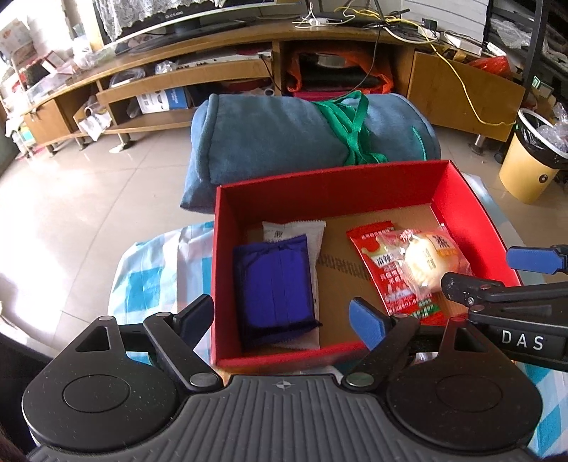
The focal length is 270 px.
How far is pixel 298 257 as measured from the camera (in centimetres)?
25.1

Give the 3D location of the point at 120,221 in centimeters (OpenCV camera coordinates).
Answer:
(-50.8, -5.5, 71.3)

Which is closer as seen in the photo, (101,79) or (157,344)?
(157,344)

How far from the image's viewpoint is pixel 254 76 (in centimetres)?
65.0

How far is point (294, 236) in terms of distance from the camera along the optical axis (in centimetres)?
28.0

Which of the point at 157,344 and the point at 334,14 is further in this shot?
the point at 334,14

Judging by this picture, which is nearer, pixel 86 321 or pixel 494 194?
pixel 86 321

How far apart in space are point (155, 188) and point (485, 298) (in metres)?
0.88

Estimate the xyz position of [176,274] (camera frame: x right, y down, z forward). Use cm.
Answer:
(-12.4, 4.1, 28.8)

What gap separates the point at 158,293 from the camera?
27.7cm

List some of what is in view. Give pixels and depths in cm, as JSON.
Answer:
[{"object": "rolled blue blanket", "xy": [284, 135], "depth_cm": 30.4}, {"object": "red packet", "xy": [387, 274], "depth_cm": 25.6}, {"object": "white packet", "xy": [305, 231], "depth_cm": 28.4}, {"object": "red box", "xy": [320, 194], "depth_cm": 29.1}, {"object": "wrapped round bun", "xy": [431, 259], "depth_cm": 21.8}, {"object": "purple packet", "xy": [275, 284], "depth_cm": 24.2}]

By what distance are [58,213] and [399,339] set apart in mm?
1211

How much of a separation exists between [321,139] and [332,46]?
0.59 meters

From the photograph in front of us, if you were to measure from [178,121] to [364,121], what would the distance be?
711 millimetres

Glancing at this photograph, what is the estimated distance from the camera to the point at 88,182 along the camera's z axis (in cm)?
87.0

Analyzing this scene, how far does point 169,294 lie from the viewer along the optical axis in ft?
0.90

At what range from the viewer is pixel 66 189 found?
0.88 metres

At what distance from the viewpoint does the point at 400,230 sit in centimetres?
28.8
